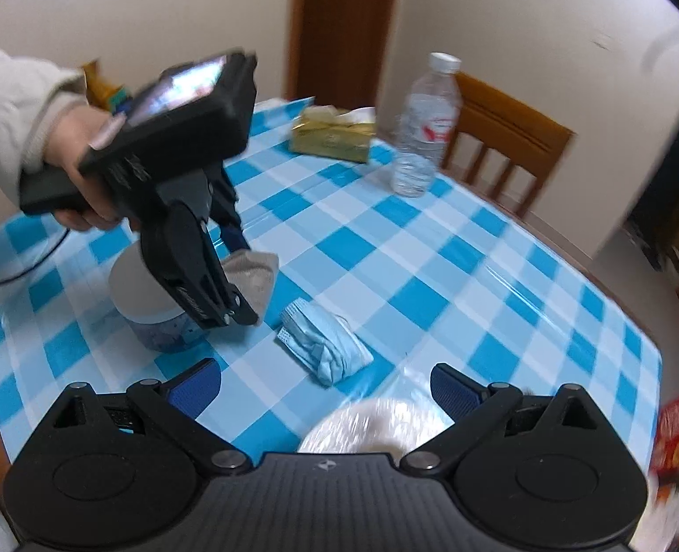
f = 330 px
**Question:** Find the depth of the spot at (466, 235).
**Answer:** approximately 44.4 cm

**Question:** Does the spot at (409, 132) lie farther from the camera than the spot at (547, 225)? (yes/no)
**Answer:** no

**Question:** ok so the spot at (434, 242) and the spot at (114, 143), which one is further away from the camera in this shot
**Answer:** the spot at (434, 242)

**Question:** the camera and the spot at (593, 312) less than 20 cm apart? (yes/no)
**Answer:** no

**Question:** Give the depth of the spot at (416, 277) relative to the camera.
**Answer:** approximately 38.1 cm

